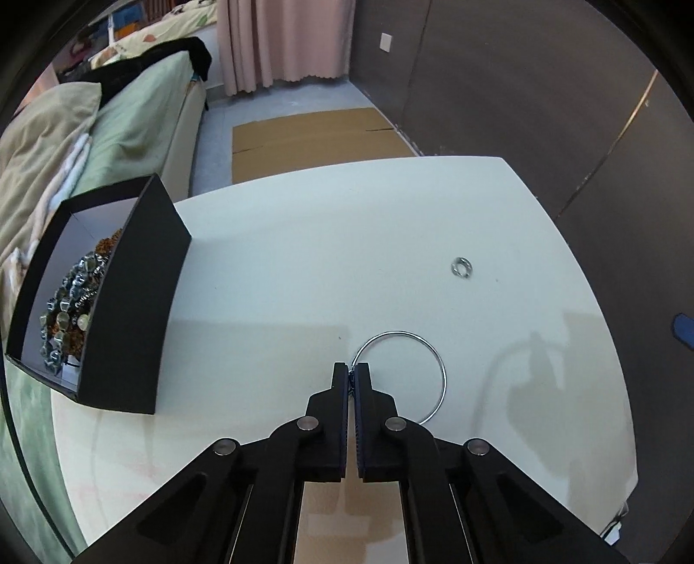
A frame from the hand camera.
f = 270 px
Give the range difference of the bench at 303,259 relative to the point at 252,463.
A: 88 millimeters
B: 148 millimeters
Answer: A
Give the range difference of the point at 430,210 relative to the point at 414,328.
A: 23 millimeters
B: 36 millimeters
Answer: B
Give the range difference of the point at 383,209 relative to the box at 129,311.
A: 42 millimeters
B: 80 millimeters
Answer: B
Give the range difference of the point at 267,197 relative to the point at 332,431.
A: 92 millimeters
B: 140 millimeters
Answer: A
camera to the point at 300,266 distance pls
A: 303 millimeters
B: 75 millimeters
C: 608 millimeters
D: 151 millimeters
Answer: D
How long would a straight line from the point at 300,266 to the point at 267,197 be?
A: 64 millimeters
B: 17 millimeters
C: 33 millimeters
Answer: A
